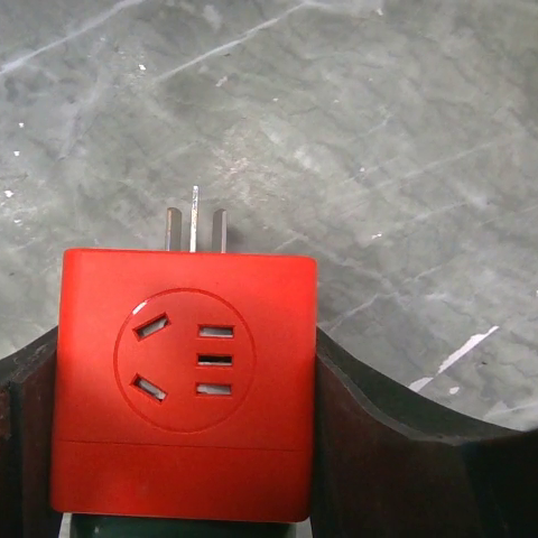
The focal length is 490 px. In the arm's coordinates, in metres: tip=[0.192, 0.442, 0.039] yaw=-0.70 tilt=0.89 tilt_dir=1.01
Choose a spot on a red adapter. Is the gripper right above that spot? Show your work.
Red adapter: pixel (182, 420)
Going straight down, the gripper lands at: (205, 319)
Offset right in the picture ~ 0.008 m (measured parallel to the ground, though from here the point appears left of the landing spot)
Offset up in the picture ~ -0.014 m
Picture right, in the arm's axes = (cos(yaw), sin(yaw)) = (cos(-0.70), sin(-0.70)) = (0.765, -0.644)
Picture up, in the arm's axes = (-sin(yaw), cos(yaw)) = (0.644, 0.765)
Move = offset right * picture right + offset up * picture up = 0.008 * (0.765, -0.644) + (-0.014) * (0.644, 0.765) = (-0.003, -0.016) m
New position = tip + move = (0.192, 0.442) + (-0.003, -0.016) = (0.189, 0.426) m
Distance to move = sqrt((-0.003)**2 + (-0.016)**2) = 0.016 m
Lined up (within 0.02 m)? 0.016 < 0.02, so yes
